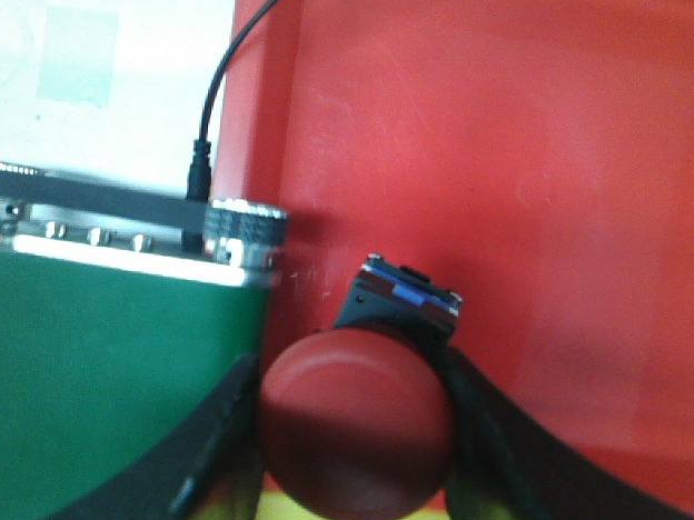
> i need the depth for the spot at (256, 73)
Looks like 21.3 cm.
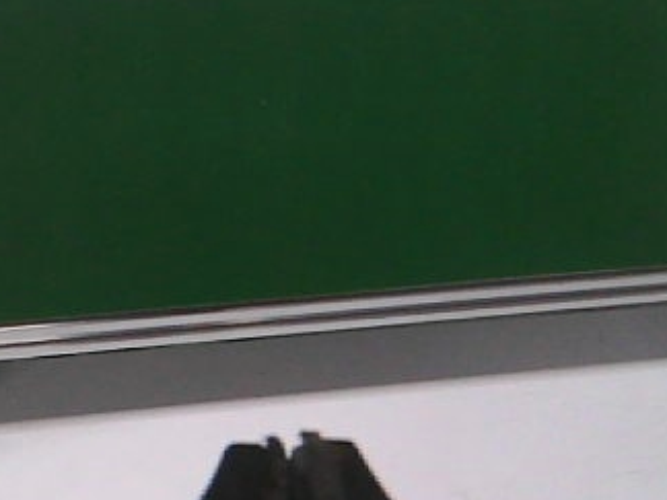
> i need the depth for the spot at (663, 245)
Looks like 34.3 cm.
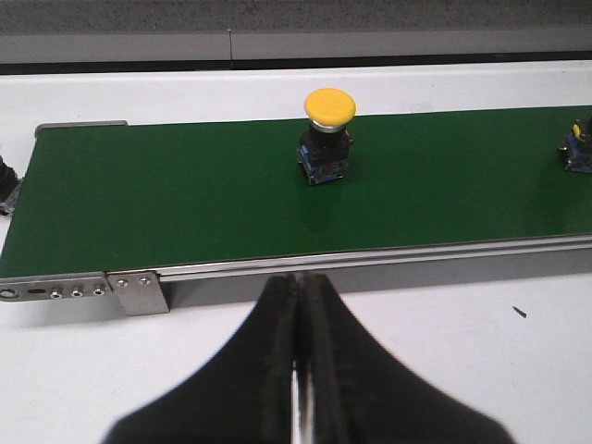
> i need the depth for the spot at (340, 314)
Looks like 9.5 cm.
